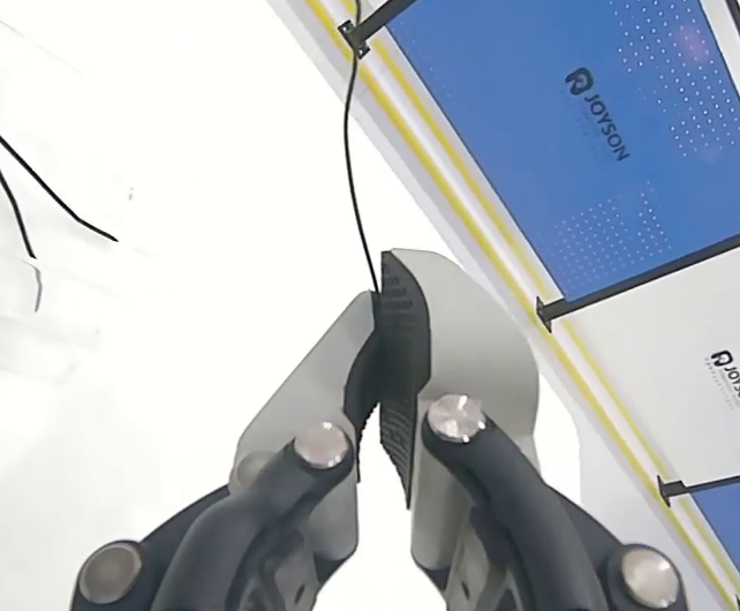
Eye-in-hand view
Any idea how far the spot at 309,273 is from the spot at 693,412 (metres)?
2.94 metres
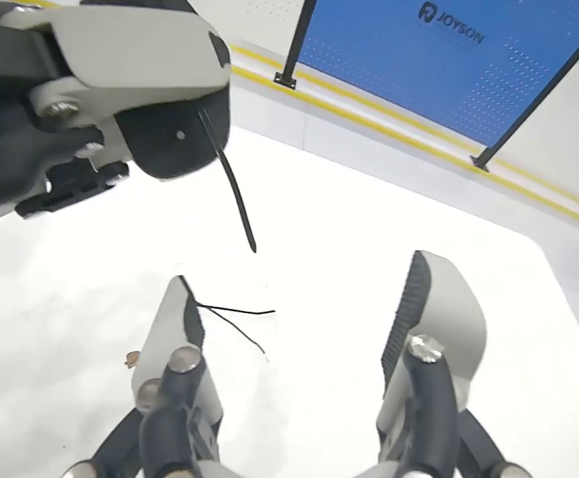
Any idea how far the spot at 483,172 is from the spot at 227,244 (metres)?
2.47 metres
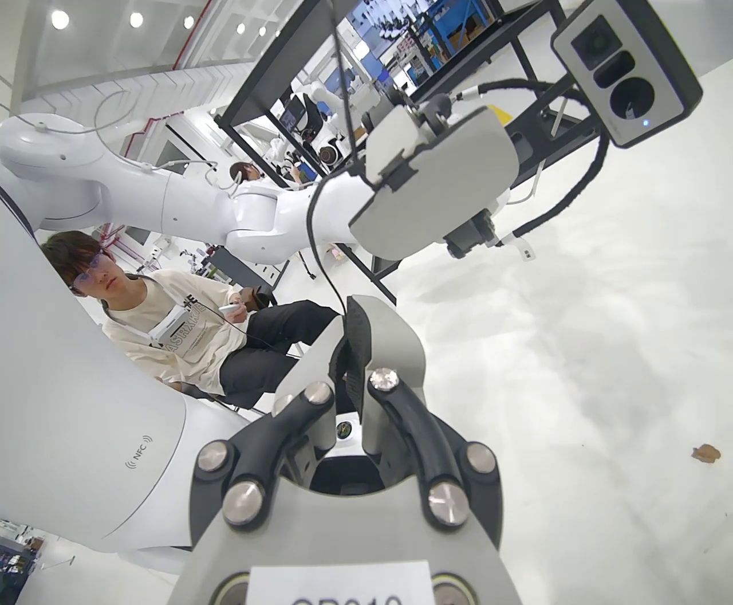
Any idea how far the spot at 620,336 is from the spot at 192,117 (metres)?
4.78 metres
